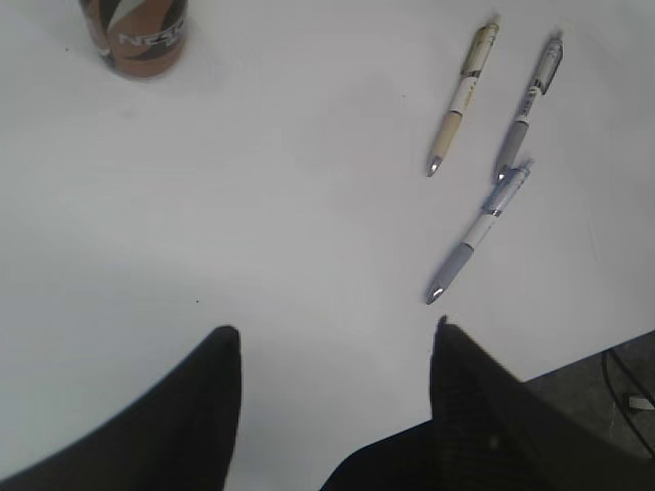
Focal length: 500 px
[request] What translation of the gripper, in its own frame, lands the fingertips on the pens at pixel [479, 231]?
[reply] 11.7 centimeters to the right / 7.4 centimeters down / 27.3 centimeters forward
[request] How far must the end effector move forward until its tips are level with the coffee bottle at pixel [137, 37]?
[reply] 19.0 centimeters
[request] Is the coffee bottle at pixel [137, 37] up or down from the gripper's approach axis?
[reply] Up
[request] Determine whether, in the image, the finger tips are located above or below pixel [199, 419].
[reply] Above
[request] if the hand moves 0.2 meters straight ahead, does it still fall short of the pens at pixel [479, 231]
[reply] Yep
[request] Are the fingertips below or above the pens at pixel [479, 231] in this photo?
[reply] Below
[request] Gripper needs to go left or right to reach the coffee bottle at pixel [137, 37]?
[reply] Left
